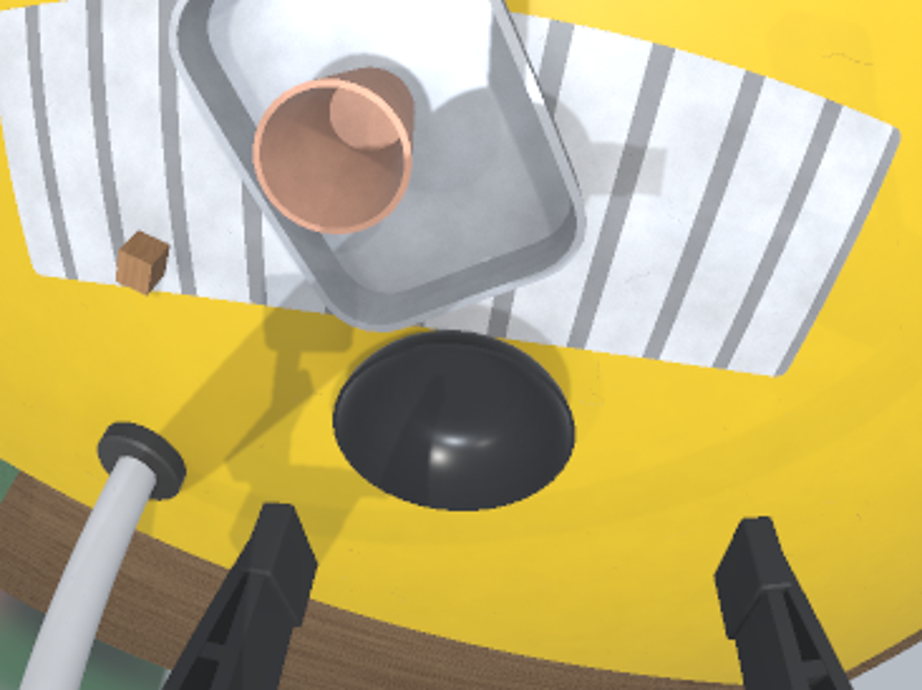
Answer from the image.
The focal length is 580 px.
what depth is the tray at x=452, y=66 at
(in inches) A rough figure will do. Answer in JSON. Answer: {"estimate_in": 11}
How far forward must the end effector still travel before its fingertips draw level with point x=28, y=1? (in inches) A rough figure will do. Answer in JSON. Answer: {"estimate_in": 9}
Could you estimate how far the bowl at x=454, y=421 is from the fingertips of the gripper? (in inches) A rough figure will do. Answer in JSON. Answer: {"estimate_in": 13}
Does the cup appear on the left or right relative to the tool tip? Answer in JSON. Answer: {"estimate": "left"}
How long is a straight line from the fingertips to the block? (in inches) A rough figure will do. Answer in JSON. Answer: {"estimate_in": 13}
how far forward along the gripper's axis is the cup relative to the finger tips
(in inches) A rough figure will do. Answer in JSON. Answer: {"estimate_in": 9}
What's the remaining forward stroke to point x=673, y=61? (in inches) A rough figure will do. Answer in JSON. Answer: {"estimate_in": 10}
